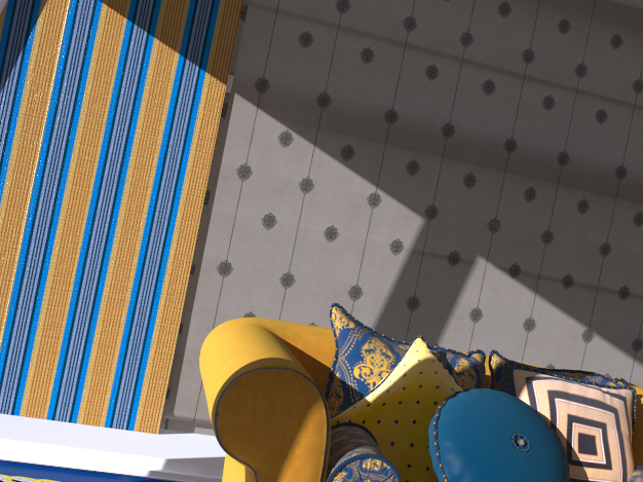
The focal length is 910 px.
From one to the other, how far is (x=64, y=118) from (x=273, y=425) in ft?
7.85

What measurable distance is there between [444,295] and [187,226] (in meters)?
1.34

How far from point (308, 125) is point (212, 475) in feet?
5.59

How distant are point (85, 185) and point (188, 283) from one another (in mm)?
669

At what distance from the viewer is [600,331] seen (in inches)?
191

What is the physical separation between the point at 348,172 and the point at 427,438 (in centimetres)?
200

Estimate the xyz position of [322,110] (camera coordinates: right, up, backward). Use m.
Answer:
(0.00, 0.64, -4.50)

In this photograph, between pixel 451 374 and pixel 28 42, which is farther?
pixel 28 42

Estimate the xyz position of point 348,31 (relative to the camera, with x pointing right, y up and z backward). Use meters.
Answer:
(0.14, 1.03, -4.51)

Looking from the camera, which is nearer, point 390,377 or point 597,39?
point 390,377

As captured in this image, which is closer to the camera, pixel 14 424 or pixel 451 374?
pixel 451 374

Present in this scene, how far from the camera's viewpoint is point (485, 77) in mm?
4655

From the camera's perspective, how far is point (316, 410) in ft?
7.82

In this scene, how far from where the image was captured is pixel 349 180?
455 centimetres

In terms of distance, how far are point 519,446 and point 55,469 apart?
7.05 feet

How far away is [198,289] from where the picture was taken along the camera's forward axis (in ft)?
14.5

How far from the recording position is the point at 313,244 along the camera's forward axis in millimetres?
4527

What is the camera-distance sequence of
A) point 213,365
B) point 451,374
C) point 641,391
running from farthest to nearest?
point 641,391 → point 451,374 → point 213,365

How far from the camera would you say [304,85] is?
176 inches

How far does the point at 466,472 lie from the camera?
2.53m

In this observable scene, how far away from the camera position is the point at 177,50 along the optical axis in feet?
14.2

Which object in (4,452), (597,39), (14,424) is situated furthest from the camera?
(597,39)

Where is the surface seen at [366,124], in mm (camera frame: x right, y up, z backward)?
(224, 579, -4548)
